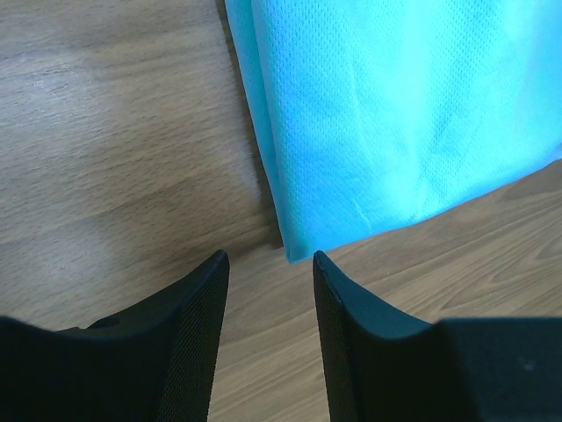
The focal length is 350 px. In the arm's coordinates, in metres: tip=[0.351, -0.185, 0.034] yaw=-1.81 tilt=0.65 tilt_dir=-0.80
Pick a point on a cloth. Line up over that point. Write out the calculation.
Cloth: pixel (397, 110)
Where the gripper would land: (255, 242)
Gap right in the picture ≈ 0.061 m
Gap up in the picture ≈ 0.060 m
Picture right, in the arm's axes = (cos(yaw), sin(yaw)) = (cos(-1.81), sin(-1.81)) = (-0.237, -0.972)
Picture up, in the arm's axes = (-sin(yaw), cos(yaw)) = (0.972, -0.237)
Move = gap right * picture right + gap up * picture up = 0.061 * (-0.237, -0.972) + 0.060 * (0.972, -0.237) = (0.044, -0.074) m
New position = tip + move = (0.351, -0.185) + (0.044, -0.074) = (0.395, -0.259) m
Length of the move = sqrt(0.044^2 + (-0.074)^2) = 0.086 m
Already lined up (within 0.02 m)? 0.086 >= 0.02, so no
